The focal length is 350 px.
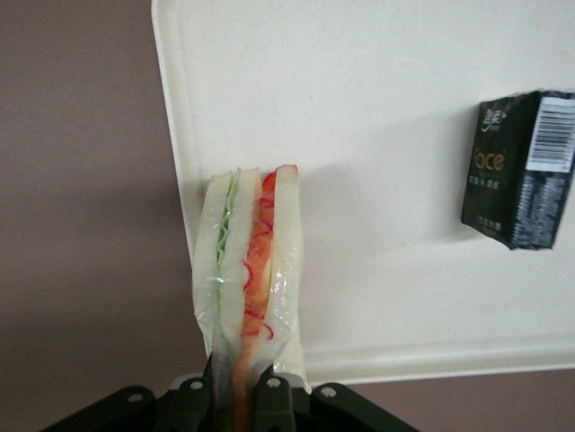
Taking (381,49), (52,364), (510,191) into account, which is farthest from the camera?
(52,364)

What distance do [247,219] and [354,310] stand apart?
12.3 cm

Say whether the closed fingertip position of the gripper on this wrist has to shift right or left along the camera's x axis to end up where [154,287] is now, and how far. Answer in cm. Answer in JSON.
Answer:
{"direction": "left", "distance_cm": 8.0}

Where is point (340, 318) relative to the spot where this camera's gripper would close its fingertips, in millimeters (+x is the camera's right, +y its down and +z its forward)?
(47, 14, 73)

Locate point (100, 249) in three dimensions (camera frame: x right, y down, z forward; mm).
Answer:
(-126, 19, 230)

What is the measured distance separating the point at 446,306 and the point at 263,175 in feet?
0.49

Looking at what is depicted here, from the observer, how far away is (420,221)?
221 millimetres

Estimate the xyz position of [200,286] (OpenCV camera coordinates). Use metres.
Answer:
(-0.034, 0.025, 0.132)

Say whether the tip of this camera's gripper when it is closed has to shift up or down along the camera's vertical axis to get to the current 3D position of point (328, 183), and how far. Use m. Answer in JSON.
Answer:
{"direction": "up", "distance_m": 0.075}

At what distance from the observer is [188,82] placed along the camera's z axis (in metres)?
0.20

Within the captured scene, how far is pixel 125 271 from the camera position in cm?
23.3

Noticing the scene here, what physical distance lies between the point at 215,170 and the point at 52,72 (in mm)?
111

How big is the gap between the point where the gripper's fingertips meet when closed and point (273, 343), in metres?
0.04

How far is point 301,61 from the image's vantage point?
0.657ft

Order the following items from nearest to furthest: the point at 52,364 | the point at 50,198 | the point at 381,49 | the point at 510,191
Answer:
the point at 510,191 < the point at 381,49 < the point at 50,198 < the point at 52,364

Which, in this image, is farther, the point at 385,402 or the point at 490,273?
the point at 385,402

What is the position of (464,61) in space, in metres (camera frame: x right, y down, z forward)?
(0.101, -0.091, 0.199)

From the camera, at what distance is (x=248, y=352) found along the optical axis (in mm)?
125

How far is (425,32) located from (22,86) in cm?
23.8

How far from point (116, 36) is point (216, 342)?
7.20 inches

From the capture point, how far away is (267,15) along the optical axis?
19.5 centimetres

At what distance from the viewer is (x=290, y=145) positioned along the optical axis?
0.693 feet

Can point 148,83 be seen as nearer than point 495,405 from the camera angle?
Yes

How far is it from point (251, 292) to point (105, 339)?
0.565 feet

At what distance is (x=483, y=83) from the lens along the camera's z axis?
202mm

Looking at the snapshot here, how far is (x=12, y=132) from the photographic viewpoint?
21.3cm
